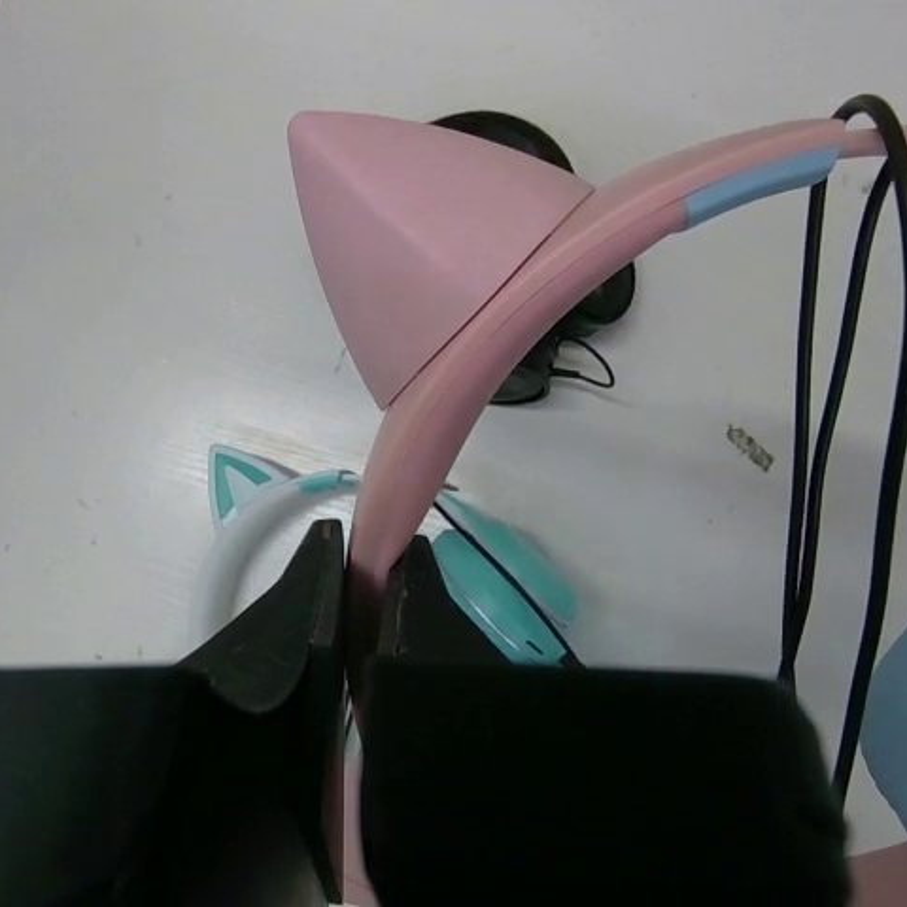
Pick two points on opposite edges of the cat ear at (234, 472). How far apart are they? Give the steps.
Physical span ≈ 3.8 cm
Edges: (215, 444), (253, 498)
Span in the image = √((253 - 215)² + (498 - 444)²) = 66 px
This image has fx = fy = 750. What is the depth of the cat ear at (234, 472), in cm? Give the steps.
Distance from the camera = focal length × physical span / span in the image = 750 × 3.8 / 66 = 43.2 cm
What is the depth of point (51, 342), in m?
0.467
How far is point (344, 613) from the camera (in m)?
0.105
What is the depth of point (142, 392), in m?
0.457
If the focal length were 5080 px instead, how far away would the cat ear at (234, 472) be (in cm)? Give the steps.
Distance from the camera = focal length × physical span / span in the image = 5080 × 3.8 / 66 = 292.5 cm
